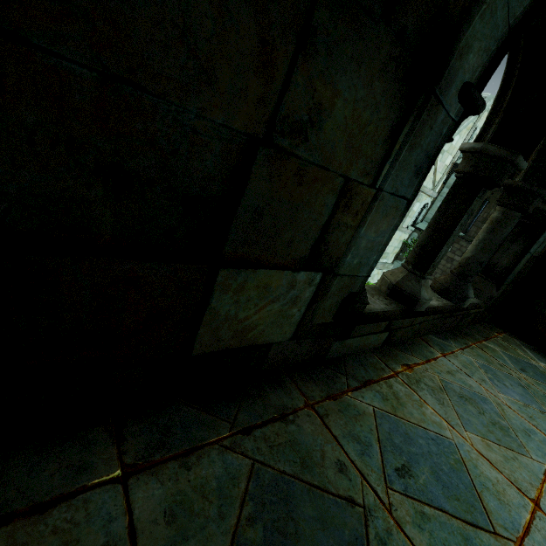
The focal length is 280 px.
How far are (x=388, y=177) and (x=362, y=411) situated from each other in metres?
1.22

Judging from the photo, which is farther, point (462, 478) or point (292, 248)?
point (462, 478)

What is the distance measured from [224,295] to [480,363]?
2830 mm

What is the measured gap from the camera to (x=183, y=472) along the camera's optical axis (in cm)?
96

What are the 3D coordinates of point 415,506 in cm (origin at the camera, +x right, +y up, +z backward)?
(59, -97, -116)

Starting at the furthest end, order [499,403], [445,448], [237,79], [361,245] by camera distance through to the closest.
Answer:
1. [499,403]
2. [445,448]
3. [361,245]
4. [237,79]

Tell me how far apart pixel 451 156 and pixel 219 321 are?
21.7 m

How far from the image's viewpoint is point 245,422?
1217 mm

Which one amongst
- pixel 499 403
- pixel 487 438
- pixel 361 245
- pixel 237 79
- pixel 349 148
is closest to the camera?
pixel 237 79

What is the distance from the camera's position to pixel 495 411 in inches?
79.8

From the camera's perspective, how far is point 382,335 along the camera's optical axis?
2137 mm

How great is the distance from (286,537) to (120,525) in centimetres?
51

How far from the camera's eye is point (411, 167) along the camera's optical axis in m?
1.23

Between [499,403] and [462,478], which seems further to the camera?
[499,403]

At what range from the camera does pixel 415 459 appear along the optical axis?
1379 millimetres

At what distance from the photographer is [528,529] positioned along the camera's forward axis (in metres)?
1.26

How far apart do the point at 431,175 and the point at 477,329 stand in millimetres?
17433

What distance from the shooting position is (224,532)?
0.86 m

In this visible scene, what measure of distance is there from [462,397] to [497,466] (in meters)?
0.53

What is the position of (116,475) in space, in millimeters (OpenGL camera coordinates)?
(-497, -644, -886)

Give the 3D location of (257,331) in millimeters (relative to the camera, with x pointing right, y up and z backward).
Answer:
(-72, -267, -1277)

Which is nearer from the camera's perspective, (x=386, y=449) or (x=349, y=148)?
(x=349, y=148)

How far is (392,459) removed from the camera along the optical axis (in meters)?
1.33
